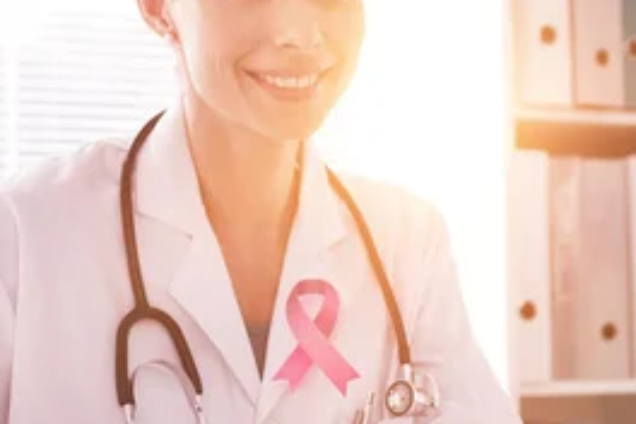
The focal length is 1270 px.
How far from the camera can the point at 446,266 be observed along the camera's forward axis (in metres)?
1.34

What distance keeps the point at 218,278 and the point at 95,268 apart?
112 millimetres

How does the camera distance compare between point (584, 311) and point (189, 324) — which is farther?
point (584, 311)

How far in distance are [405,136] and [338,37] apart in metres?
0.93

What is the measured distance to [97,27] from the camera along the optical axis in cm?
254

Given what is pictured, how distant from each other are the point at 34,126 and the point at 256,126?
1.37 metres

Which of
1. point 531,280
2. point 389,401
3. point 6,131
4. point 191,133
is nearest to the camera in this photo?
point 389,401

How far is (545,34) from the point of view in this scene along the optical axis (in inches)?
75.0

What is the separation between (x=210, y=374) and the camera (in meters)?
1.14

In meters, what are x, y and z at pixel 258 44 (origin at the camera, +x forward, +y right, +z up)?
(1.21, -0.06, 0.16)

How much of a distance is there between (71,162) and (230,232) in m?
0.17

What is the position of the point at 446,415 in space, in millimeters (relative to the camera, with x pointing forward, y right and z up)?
(1166, 119, -188)

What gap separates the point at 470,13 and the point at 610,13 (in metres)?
0.21

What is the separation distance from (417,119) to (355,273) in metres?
0.90

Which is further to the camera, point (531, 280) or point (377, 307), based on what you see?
point (531, 280)

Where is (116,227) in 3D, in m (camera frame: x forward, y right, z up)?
(1.20, -0.19, -0.01)

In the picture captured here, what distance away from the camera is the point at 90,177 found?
49.4 inches

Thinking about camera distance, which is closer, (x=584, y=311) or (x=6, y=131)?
(x=584, y=311)

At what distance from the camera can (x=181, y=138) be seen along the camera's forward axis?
128cm

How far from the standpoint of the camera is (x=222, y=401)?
114 centimetres

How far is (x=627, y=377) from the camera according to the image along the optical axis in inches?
75.2

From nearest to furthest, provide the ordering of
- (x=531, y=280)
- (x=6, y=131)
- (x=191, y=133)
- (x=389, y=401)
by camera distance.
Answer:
(x=389, y=401) → (x=191, y=133) → (x=531, y=280) → (x=6, y=131)

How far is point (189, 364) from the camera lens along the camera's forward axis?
3.63 feet
